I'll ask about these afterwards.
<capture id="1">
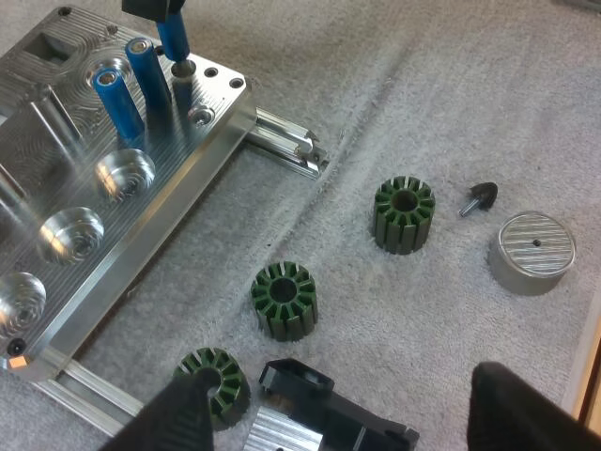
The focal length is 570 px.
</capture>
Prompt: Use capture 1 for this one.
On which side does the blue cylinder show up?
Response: left

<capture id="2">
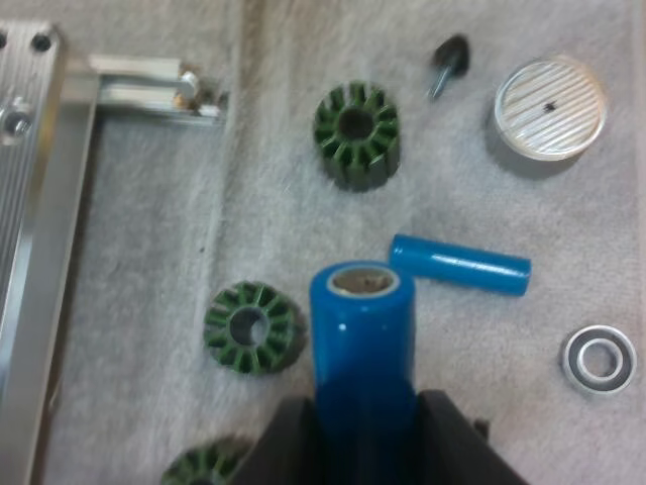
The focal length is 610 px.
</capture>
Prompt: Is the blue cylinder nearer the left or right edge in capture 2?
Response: right

